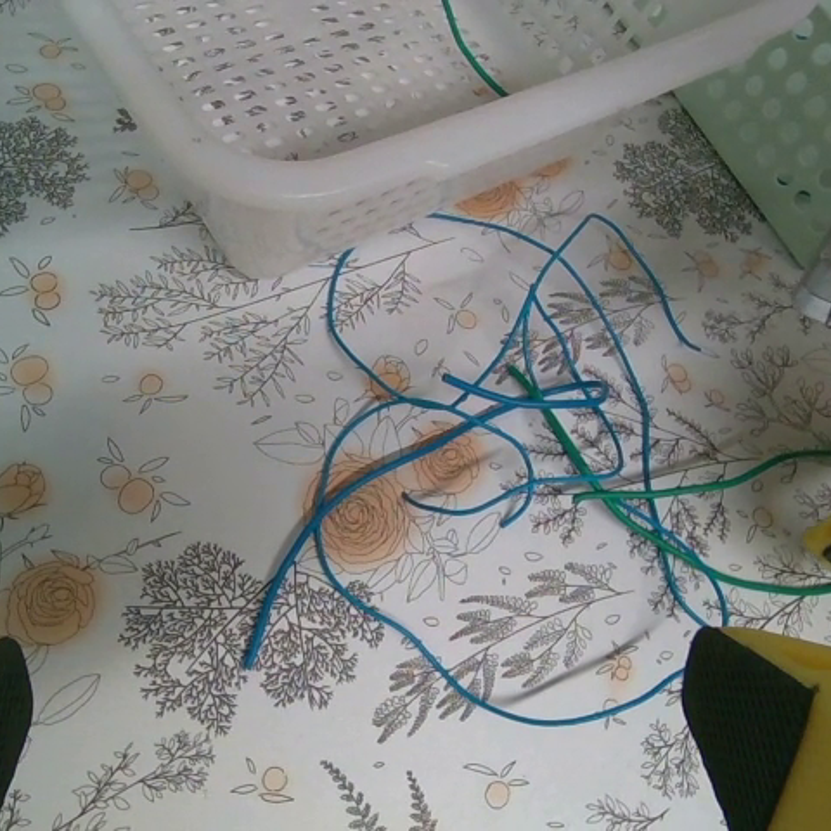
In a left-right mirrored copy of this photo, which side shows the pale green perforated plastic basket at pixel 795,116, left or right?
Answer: left
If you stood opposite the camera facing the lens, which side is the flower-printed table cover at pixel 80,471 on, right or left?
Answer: right
